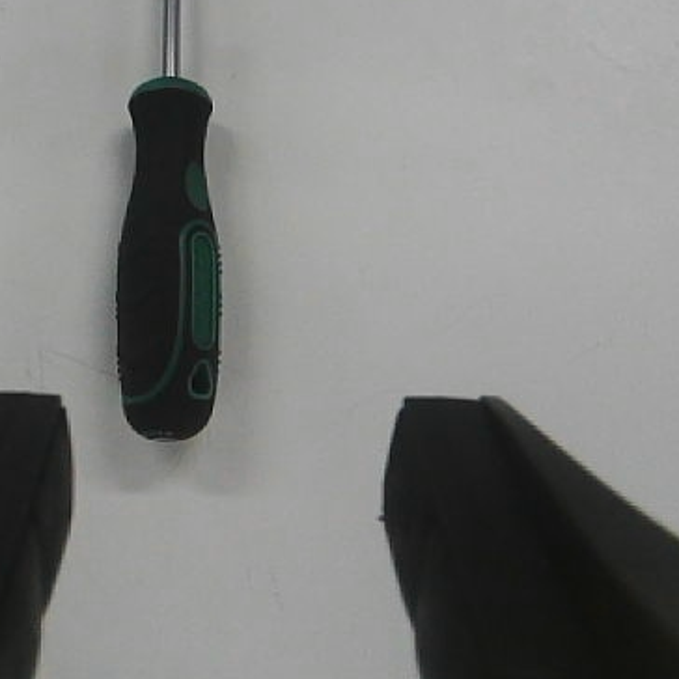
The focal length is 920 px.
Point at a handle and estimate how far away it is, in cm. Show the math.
Pixel: (170, 293)
Edges: (168, 77), (168, 439)
Span in the image = 439 - 77 = 362 px
Physical span ≈ 10.9 cm
Depth = focal length * physical span / span in the image = 920 * 10.9 / 362 = 27.7 cm
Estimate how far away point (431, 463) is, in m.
0.100
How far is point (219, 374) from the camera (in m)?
0.281
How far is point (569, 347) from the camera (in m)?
0.281
